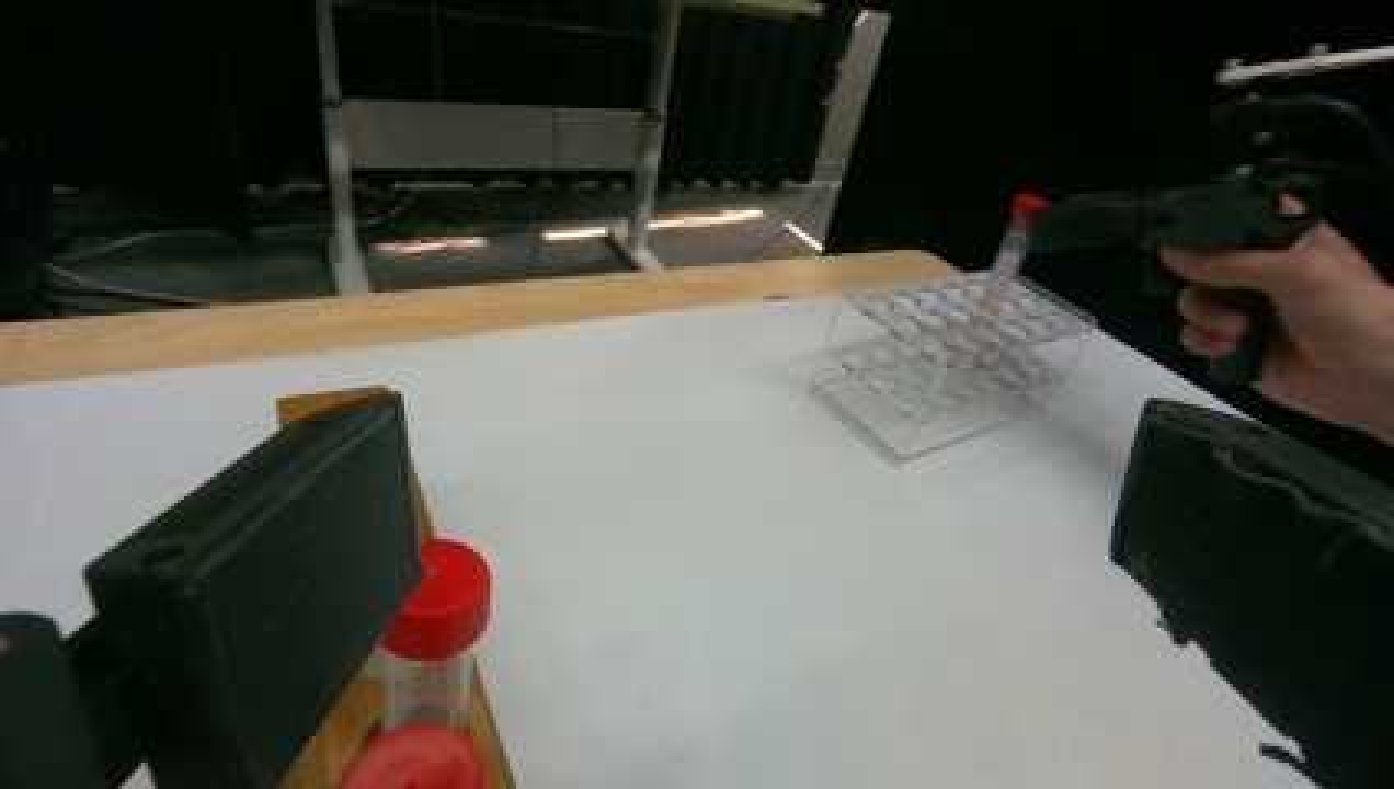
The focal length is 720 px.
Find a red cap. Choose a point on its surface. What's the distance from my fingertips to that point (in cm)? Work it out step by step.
Where the fingertips would meet: pixel (757, 443), depth ~ 11.4 cm
Red cap: pixel (422, 747), depth ~ 15.1 cm
Forward = object depth - fingertip depth = 15.1 - 11.4 = 3.7 cm
Right of the fingertips ~ -6.8 cm
Down from the fingertips ~ 6.8 cm
Straight-line distance = sqrt(forward**2 + right**2 + down**2) = sqrt(3.7**2 + (-6.8)**2 + 6.8**2) = 10.3 cm
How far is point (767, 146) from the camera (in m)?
2.616
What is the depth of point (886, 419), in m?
0.442
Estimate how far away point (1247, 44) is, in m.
0.945
